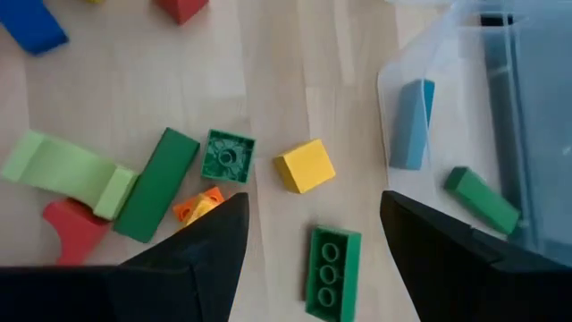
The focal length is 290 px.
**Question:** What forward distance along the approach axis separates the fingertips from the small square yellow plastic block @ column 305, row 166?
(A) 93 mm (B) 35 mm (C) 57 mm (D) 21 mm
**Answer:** A

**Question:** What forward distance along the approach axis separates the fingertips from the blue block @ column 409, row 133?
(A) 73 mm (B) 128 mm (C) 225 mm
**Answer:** B

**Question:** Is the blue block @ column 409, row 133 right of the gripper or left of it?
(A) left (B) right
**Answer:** B

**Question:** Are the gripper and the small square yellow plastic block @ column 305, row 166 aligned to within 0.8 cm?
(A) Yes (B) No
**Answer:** B

